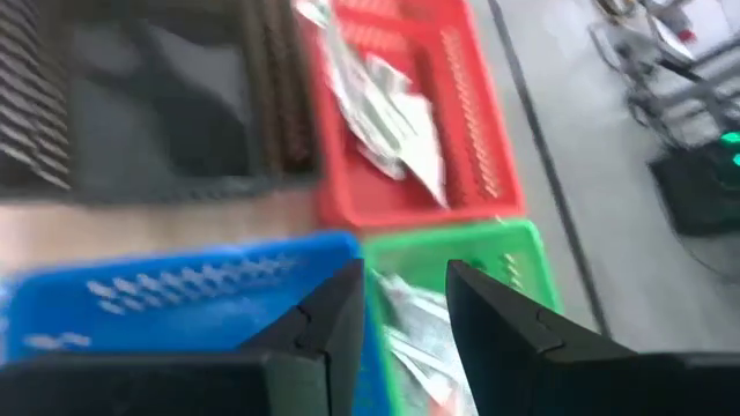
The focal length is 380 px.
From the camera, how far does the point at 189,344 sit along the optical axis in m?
0.166

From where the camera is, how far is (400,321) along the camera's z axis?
194mm

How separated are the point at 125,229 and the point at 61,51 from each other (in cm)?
9.2

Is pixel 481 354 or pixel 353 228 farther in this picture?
pixel 353 228

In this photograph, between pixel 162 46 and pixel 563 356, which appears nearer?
pixel 563 356

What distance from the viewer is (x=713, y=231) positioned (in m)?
1.970

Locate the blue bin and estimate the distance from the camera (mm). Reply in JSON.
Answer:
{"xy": [174, 302], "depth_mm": 162}

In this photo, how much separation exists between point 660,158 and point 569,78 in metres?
0.716

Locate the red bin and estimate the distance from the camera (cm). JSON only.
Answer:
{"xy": [387, 110], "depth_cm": 23.9}

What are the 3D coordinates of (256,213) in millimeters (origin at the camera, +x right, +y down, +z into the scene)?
(-61, 3, 201)

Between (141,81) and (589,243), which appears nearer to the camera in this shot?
(141,81)

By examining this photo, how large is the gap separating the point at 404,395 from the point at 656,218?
7.767 ft

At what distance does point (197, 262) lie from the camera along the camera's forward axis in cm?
12.8

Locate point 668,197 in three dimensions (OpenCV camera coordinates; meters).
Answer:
(1.663, -0.063, 2.073)

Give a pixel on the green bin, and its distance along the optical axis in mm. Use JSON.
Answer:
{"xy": [508, 250], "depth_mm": 220}

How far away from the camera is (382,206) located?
0.769 feet

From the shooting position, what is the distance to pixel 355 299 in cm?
8.1

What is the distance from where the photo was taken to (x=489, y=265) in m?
0.231

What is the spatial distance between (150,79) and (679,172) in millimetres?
2572

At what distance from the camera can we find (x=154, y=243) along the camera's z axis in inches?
6.86
